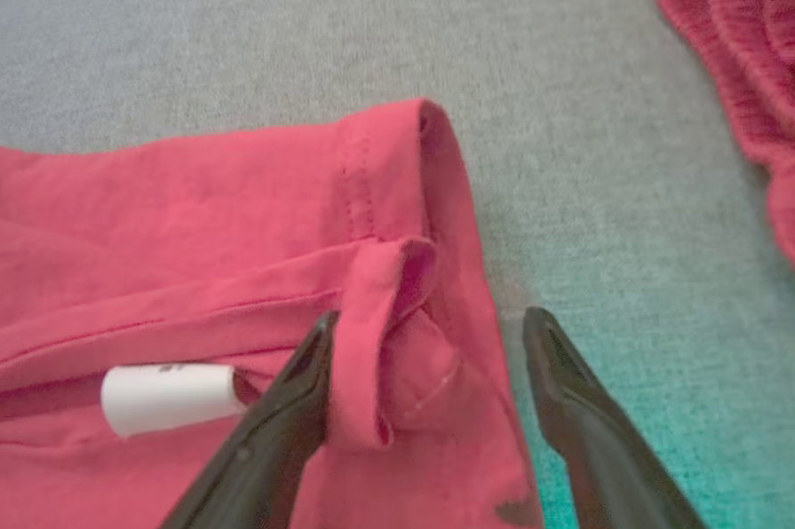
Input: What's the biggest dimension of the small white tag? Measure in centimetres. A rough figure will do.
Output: Approximately 3 centimeters
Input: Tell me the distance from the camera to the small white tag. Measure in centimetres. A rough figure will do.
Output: Approximately 9 centimeters
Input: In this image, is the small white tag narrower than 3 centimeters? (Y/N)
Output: Y
